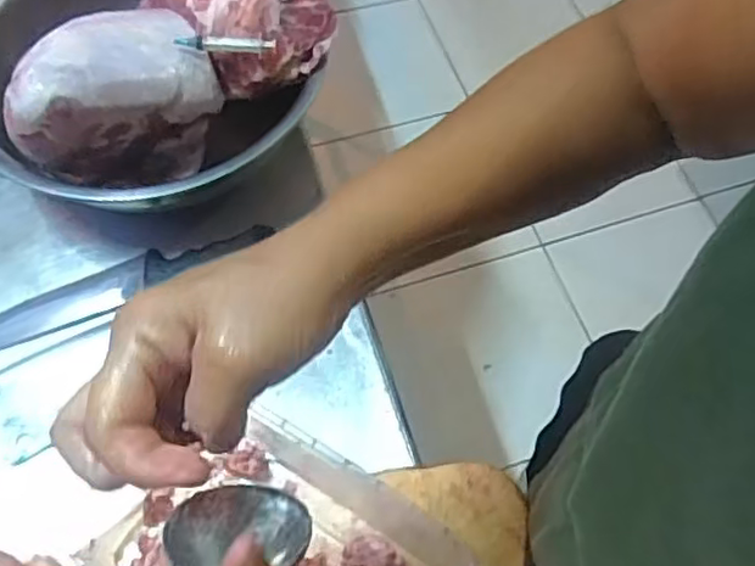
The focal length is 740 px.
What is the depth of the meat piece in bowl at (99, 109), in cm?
74.5
